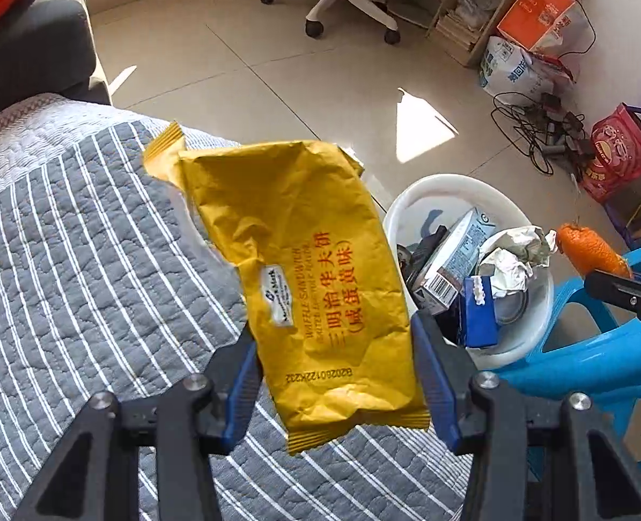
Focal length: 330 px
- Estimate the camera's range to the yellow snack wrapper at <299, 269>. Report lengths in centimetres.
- 11.3 centimetres
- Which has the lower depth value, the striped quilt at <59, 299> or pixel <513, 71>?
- the striped quilt at <59, 299>
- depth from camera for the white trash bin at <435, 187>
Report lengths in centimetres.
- 30.2 centimetres
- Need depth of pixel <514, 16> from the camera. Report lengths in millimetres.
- 819 millimetres
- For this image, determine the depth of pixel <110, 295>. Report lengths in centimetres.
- 22.0 centimetres
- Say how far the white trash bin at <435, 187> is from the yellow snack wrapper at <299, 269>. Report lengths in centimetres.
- 23.5 centimetres
